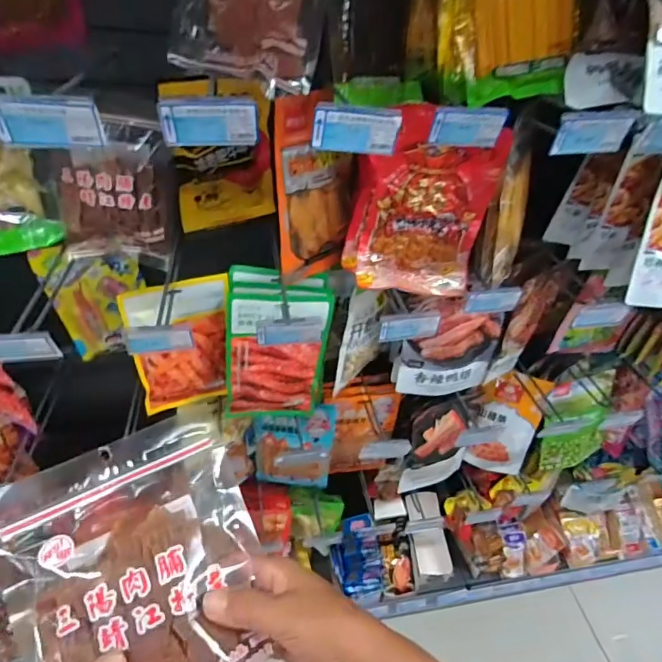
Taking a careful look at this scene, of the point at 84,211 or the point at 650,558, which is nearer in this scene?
the point at 84,211

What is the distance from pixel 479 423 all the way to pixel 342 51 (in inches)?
31.24

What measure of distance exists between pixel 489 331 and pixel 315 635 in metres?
0.63

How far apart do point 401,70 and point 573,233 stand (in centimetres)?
41.6

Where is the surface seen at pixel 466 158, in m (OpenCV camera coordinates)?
(0.177, -0.226, 0.610)

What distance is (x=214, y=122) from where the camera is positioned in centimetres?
42.6

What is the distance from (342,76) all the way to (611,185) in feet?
1.47

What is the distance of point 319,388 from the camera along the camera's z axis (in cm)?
84.1

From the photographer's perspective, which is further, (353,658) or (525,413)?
(525,413)

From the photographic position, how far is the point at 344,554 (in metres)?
1.15

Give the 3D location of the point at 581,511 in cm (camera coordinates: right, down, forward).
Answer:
(69.7, 50.3, 129.8)

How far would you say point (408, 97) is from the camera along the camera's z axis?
0.65 meters

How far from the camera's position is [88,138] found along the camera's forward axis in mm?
416

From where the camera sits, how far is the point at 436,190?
63.3cm

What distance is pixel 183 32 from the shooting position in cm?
52.2

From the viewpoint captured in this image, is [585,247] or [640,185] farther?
[585,247]

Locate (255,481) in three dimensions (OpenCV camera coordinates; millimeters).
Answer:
(-169, 339, 1047)

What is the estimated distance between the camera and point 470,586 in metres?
1.25

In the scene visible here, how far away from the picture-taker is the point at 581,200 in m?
0.79

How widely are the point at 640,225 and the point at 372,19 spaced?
0.46 m

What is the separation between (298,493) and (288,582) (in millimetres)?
740

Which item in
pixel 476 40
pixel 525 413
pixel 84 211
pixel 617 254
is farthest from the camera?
pixel 525 413

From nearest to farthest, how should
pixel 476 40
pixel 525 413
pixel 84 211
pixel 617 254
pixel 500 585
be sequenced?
pixel 476 40, pixel 84 211, pixel 617 254, pixel 525 413, pixel 500 585
